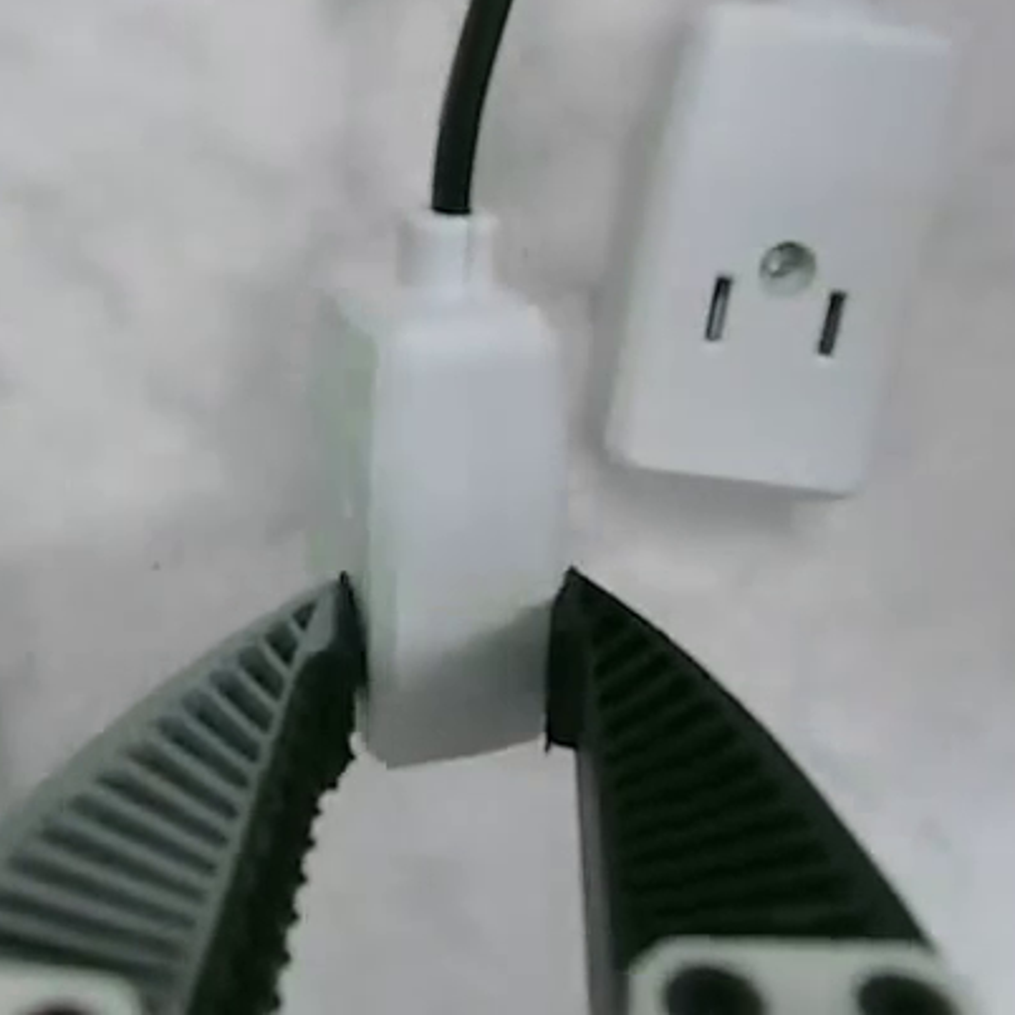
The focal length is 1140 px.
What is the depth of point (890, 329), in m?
0.116
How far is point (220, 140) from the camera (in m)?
0.133
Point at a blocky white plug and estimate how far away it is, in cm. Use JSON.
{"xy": [440, 410], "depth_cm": 10.6}
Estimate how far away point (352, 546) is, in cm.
11.9
